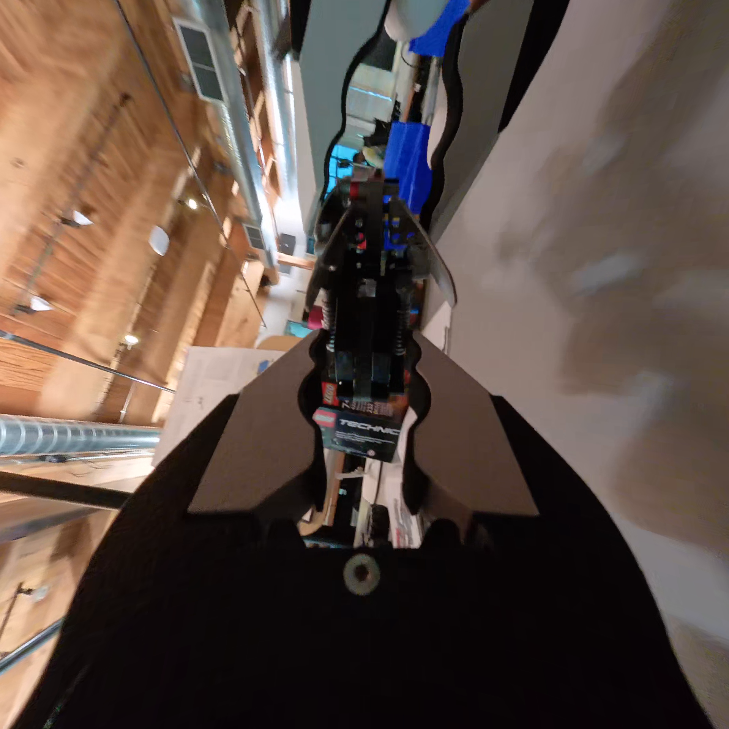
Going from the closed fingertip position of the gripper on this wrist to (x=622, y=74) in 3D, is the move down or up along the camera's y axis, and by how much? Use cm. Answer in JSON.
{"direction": "up", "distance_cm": 13.6}

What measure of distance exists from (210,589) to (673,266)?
0.170 m

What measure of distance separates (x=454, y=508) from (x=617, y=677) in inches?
1.20

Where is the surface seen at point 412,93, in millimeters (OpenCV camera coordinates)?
(407, -2293, 2589)

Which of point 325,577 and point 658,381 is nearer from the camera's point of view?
point 325,577

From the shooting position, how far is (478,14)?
11.4 cm

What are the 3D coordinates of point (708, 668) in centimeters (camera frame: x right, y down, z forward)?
(9.3, 8.2, 8.3)

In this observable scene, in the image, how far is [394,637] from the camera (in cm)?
4.3

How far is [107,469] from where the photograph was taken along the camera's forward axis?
3.078 meters

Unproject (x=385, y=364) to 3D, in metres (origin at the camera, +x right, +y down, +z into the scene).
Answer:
(0.009, 0.000, 0.135)

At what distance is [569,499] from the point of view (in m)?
0.066

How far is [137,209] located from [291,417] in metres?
4.535

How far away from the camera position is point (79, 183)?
273.5 centimetres

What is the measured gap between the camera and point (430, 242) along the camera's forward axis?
13.3 centimetres

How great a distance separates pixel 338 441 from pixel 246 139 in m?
4.957

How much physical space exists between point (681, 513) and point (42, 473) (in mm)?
3488

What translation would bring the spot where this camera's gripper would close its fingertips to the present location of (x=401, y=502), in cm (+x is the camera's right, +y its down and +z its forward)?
(3.9, 16.0, 16.9)

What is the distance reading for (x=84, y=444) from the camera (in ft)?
7.968

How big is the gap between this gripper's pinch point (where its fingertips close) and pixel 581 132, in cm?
18.2

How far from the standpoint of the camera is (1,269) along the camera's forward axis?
6.569 ft

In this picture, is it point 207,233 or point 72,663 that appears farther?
point 207,233

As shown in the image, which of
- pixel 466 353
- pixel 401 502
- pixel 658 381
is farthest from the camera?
pixel 401 502

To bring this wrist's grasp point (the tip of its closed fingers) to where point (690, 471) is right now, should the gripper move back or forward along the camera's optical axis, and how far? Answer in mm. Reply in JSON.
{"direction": "back", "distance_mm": 57}

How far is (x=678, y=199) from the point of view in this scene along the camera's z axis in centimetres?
11.7

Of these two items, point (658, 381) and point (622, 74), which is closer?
point (658, 381)

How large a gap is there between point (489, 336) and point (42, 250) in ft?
12.465

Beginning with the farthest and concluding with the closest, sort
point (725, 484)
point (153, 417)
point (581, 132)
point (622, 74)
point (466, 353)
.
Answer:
1. point (153, 417)
2. point (466, 353)
3. point (581, 132)
4. point (622, 74)
5. point (725, 484)
